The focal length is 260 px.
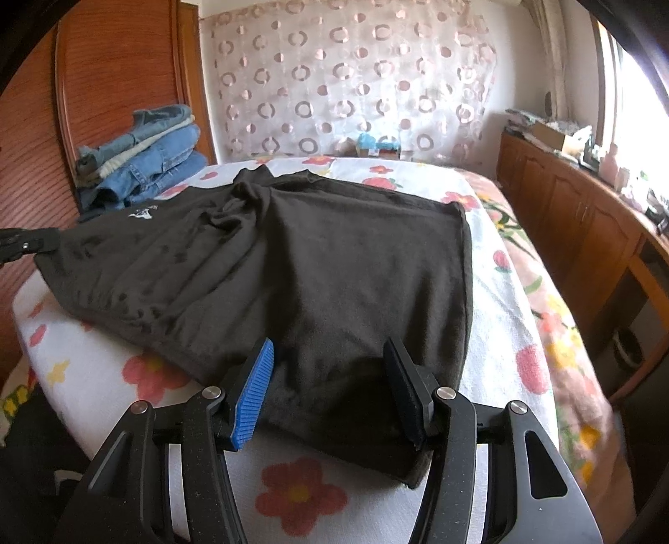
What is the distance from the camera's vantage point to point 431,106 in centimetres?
149.4

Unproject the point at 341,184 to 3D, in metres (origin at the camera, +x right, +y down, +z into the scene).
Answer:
(0.016, -0.108, 0.285)

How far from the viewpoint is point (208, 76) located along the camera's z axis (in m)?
1.548

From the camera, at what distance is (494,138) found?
149.2 cm

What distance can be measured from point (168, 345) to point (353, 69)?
6.820 ft

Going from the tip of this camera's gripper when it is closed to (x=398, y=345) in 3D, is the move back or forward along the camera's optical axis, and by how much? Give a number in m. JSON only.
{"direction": "back", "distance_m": 0.025}

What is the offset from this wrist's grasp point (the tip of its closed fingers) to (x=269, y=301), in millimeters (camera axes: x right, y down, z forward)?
(-36, -22, 22)

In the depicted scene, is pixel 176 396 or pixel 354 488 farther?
pixel 176 396

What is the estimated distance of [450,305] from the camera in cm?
14.2

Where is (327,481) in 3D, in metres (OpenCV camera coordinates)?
(0.000, 0.083, 0.081)

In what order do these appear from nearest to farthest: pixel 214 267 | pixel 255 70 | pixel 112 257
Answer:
pixel 214 267, pixel 112 257, pixel 255 70

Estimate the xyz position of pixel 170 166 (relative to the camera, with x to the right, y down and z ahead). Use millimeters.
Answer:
(-271, -191, 355)

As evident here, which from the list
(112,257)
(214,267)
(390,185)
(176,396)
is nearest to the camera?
(176,396)

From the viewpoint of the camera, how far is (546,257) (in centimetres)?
105.7

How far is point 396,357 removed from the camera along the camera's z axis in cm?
9.8

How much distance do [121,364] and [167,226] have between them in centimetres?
17.5

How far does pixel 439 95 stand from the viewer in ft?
4.645

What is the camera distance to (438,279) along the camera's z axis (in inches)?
6.35

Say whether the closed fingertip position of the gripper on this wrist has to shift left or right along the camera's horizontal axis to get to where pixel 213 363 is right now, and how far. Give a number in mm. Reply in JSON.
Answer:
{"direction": "left", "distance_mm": 57}

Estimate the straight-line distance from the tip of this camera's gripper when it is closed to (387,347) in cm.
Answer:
3.3

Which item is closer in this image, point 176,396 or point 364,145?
point 176,396

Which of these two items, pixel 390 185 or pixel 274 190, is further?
pixel 390 185

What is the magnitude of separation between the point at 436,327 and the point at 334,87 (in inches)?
80.62

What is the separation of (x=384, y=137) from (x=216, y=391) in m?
2.091

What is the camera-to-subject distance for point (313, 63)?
144.7cm

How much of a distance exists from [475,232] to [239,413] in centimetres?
23.6

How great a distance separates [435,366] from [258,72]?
2280 mm
